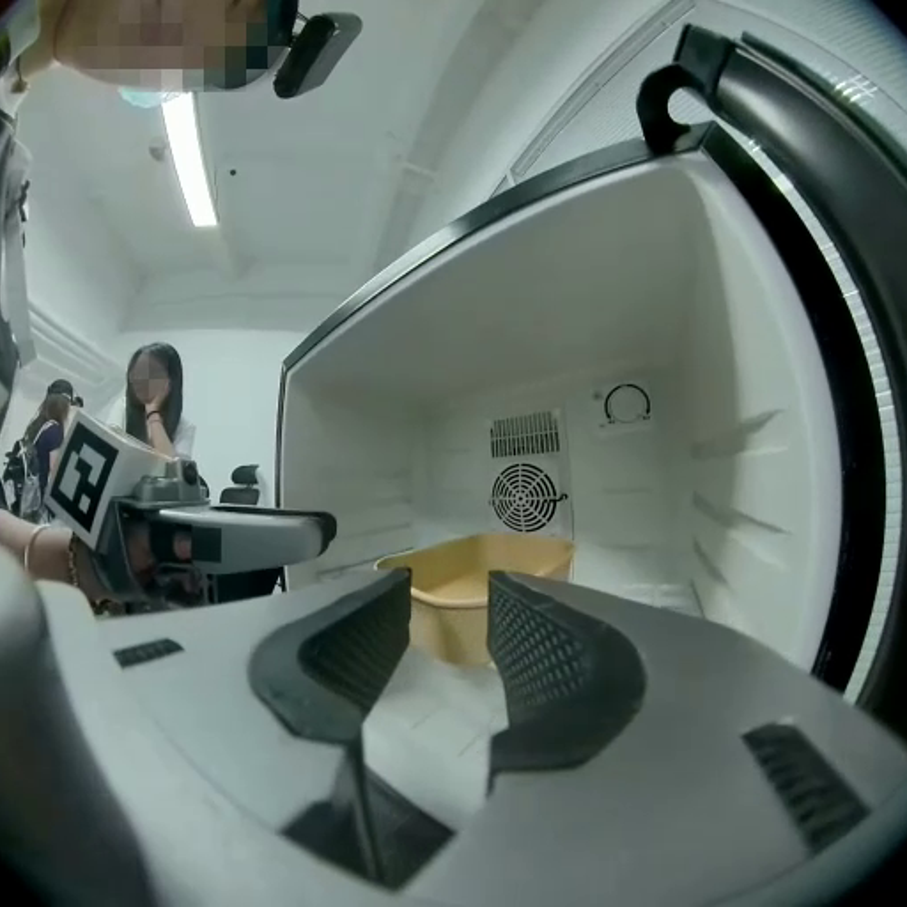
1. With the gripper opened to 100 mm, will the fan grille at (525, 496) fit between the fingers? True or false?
True.
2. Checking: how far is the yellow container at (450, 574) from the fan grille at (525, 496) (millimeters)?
122 mm.
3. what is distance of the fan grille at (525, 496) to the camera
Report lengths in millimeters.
301 mm.
